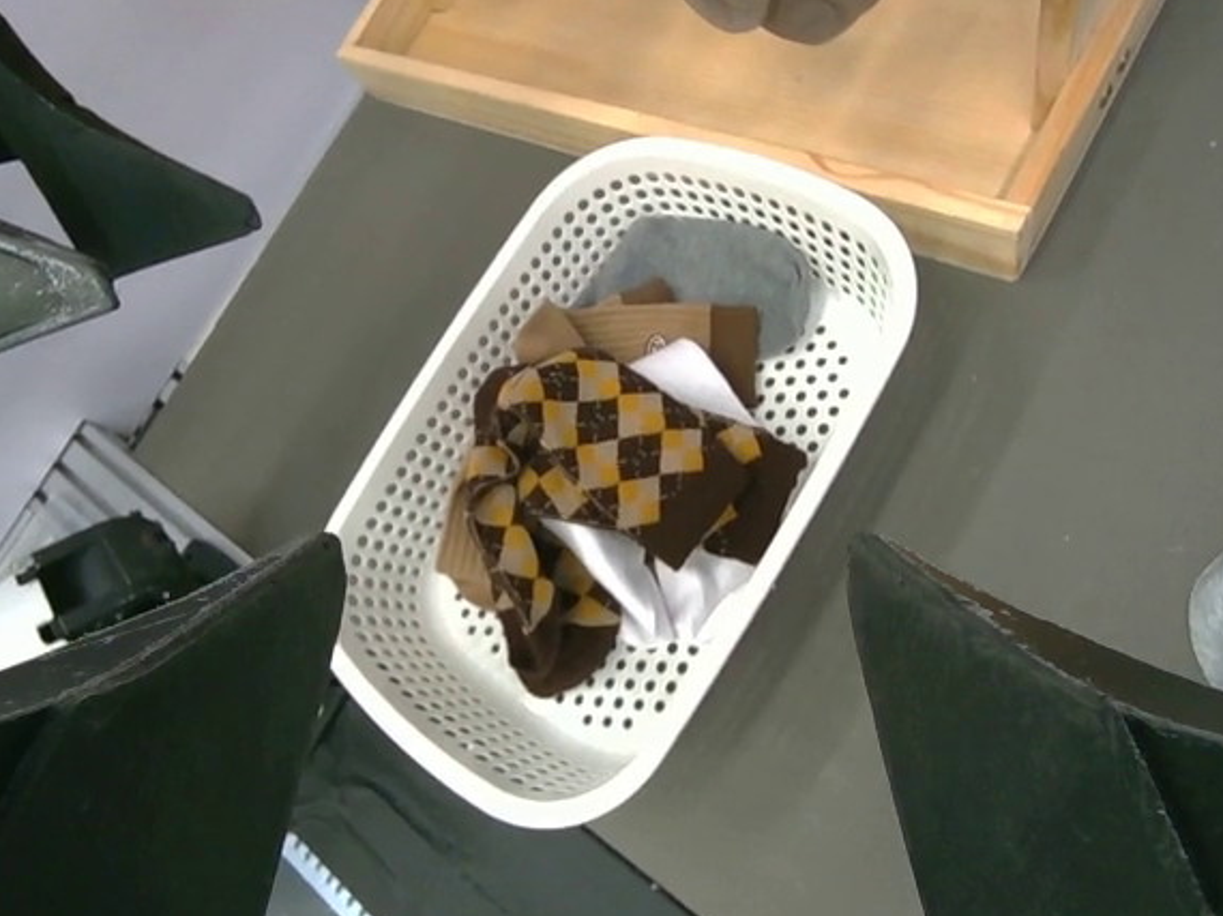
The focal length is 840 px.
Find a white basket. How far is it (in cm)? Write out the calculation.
Pixel: (537, 762)
Endpoints: (419, 762), (790, 169)
Span in the image = √((790 − 419)² + (762 − 169)²) = 699 px
True span ≈ 36.0 cm
Depth = focal length × true span / span in the image = 840 × 36.0 / 699 = 43.3 cm
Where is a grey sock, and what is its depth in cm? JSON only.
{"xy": [713, 262], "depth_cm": 52.4}
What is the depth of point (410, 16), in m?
0.724
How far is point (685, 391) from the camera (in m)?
0.472
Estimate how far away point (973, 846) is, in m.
0.099
